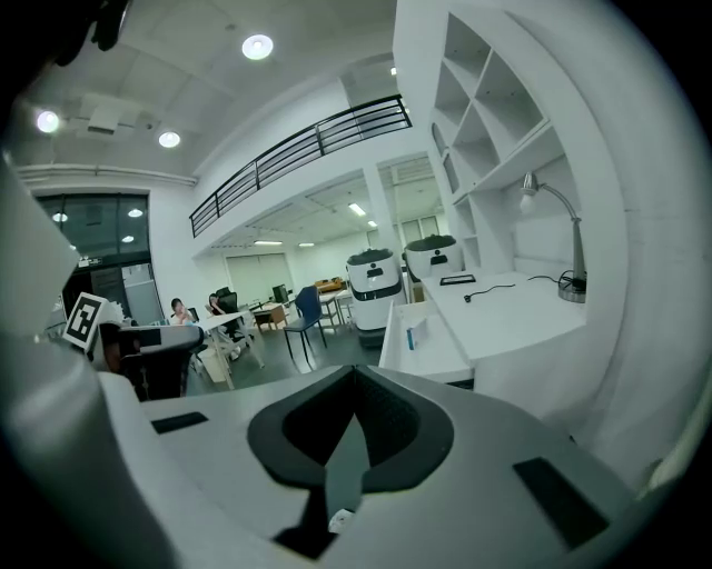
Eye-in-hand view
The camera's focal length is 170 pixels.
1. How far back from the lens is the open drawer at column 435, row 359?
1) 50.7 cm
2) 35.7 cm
1)
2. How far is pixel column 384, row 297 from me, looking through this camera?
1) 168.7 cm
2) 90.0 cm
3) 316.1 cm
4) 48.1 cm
1)
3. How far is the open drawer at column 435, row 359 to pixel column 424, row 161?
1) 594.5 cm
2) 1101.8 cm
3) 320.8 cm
3)
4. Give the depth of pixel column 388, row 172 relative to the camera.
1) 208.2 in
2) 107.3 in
2)
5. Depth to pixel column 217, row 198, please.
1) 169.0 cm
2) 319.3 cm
2)
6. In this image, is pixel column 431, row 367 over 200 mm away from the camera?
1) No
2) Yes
2)
